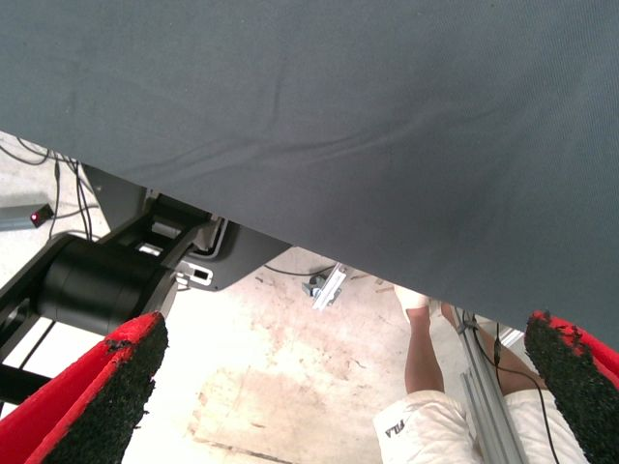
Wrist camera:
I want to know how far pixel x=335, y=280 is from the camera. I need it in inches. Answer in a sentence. The z-distance from the camera to pixel x=335, y=280 is 47.9 in.
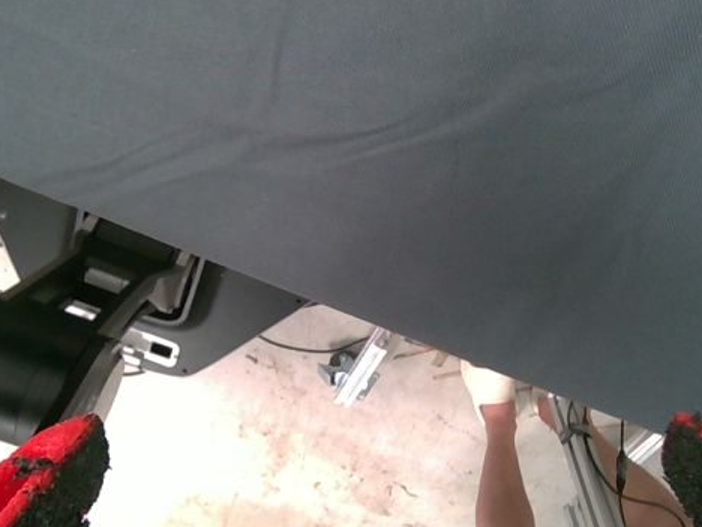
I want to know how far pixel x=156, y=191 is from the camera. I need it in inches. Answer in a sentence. The z-distance from the camera to pixel x=156, y=191 is 9.9 in.
